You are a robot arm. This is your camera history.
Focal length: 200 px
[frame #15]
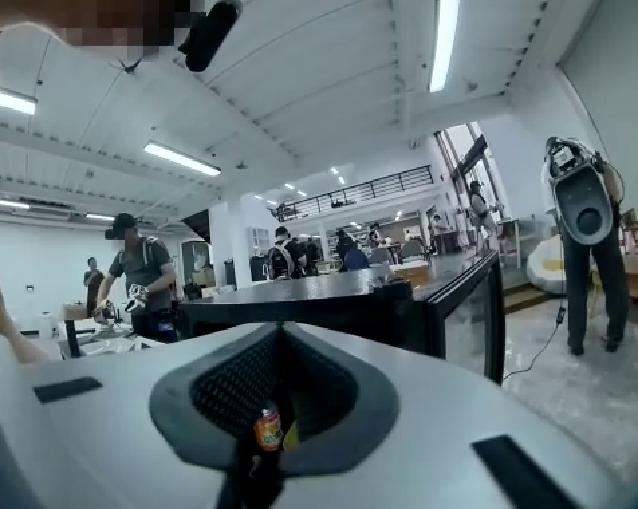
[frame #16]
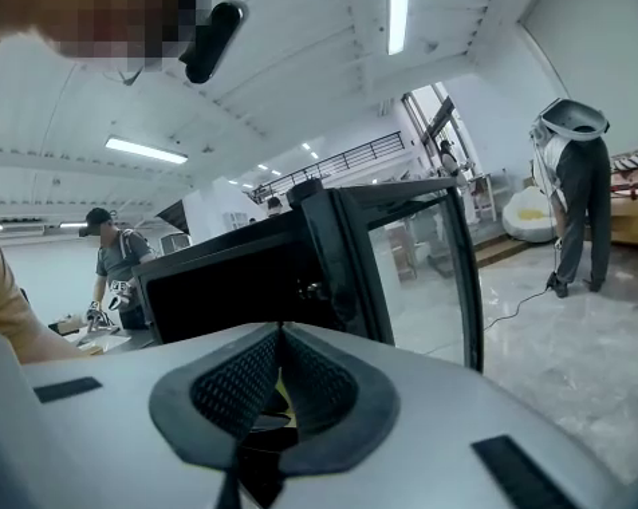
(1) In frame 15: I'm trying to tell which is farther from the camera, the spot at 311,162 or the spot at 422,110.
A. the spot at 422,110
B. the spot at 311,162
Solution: B
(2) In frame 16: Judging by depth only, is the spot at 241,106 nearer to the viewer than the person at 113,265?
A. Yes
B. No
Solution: B
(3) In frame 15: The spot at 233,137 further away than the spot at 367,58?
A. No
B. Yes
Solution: B
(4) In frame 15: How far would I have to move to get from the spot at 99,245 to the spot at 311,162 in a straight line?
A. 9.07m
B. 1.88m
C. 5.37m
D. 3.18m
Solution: C
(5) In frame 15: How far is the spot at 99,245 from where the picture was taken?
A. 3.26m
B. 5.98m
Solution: A
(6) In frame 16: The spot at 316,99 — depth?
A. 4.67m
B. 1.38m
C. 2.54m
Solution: C
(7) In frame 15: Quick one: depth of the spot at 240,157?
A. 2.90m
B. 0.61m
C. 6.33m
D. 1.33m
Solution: A
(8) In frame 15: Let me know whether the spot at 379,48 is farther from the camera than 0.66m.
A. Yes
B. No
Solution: A
